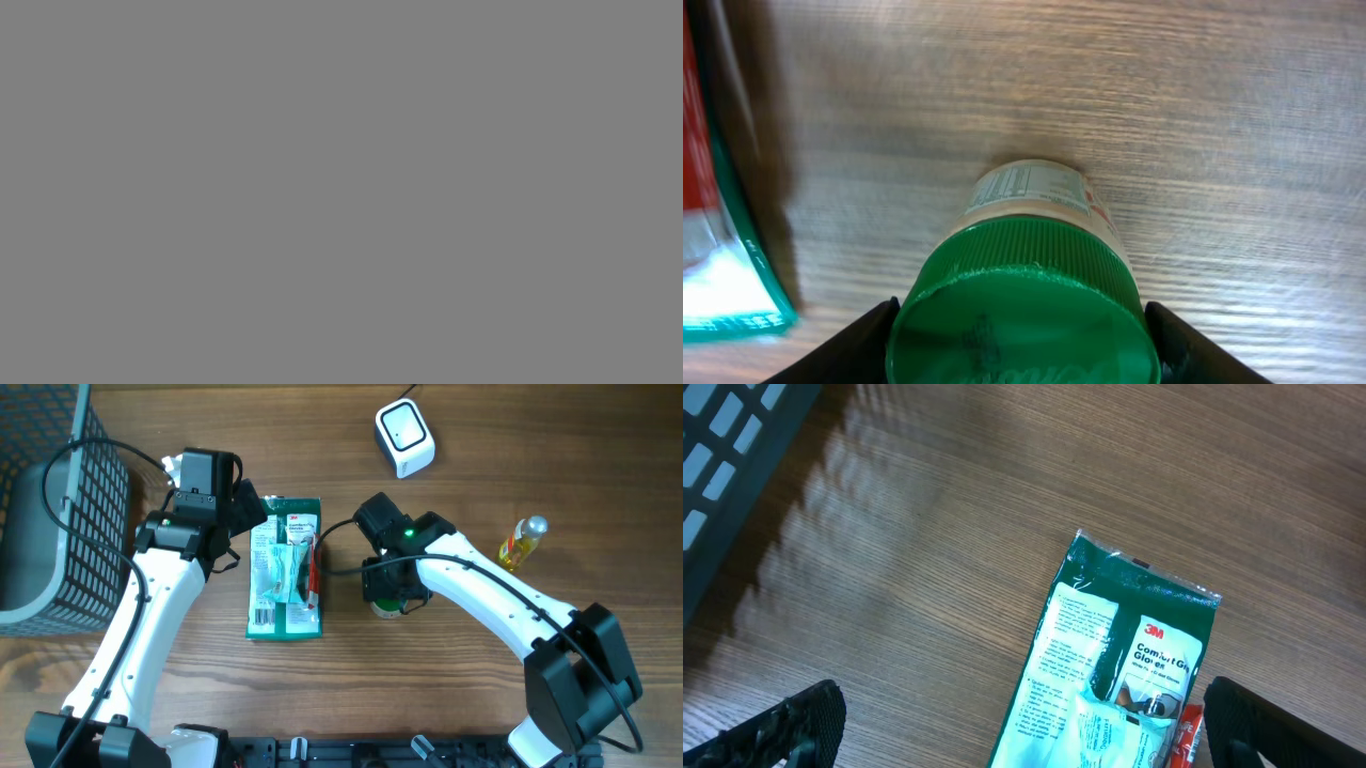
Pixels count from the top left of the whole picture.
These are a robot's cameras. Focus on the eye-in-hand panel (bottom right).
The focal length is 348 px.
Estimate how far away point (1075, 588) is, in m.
0.27
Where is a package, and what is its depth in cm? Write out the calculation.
Pixel: (1111, 683)
Edge pixels: (1031, 646), (1186, 701)
Apparent span = √((1186 − 1031)² + (701 − 646)²) = 164 px
True span ≈ 12.8 cm
Distance = focal length × true span / apparent span = 348 × 12.8 / 164 = 27.2 cm
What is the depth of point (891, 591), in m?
0.27
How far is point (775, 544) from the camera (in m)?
0.27
